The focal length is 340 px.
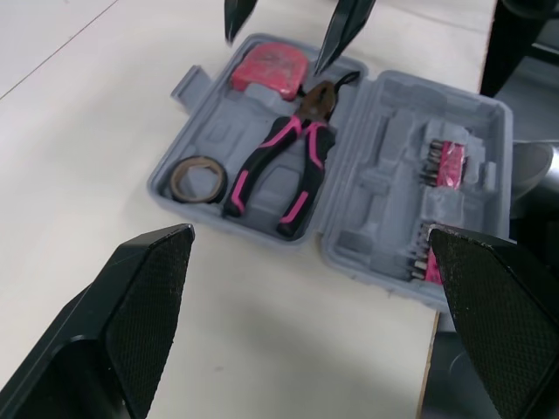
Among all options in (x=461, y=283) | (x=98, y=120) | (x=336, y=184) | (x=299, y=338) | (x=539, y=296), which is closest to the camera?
(x=539, y=296)

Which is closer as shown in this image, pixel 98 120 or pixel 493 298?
pixel 493 298

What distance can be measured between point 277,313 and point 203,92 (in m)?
0.19

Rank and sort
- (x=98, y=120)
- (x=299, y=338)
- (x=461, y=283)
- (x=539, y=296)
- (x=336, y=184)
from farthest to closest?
(x=98, y=120) > (x=336, y=184) > (x=299, y=338) > (x=461, y=283) > (x=539, y=296)

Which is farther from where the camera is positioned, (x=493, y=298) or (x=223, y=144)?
(x=223, y=144)

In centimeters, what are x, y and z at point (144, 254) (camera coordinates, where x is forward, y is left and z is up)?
(7.1, 2.8, -1.0)

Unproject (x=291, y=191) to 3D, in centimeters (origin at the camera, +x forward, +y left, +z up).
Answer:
(26.0, -0.9, 1.2)

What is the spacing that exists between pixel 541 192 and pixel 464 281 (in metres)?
0.35

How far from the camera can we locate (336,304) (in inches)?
8.81

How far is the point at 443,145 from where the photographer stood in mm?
280

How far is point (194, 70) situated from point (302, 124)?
4.00 inches

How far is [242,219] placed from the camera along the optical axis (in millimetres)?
246

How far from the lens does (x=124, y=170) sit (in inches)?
10.65

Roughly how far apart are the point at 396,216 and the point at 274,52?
19.1cm

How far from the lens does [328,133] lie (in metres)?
0.28

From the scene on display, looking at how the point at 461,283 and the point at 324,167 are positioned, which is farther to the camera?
the point at 324,167

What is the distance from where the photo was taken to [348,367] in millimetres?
205

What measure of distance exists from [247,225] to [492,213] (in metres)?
0.18

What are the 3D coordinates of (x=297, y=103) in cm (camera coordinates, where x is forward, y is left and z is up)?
(30.7, -1.6, 9.4)

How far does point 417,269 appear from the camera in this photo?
0.23m

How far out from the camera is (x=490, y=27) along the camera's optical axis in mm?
401

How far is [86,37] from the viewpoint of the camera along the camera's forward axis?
1.178 feet

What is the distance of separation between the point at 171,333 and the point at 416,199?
0.23m
